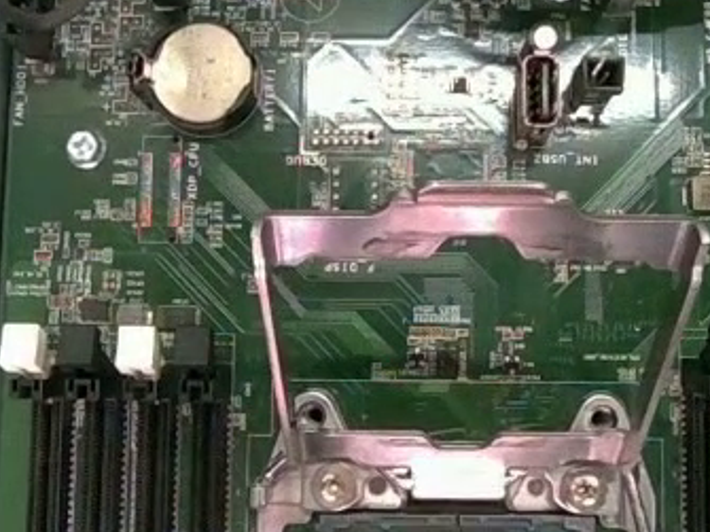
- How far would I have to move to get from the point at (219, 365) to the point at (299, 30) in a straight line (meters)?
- Around 0.069 m
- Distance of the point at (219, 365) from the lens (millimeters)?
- Around 165 mm
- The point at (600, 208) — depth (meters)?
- Around 0.164 m
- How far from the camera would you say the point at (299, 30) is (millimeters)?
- Around 172 mm
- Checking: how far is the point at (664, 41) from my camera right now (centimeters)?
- Around 16.7 cm
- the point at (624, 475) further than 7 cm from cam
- Yes
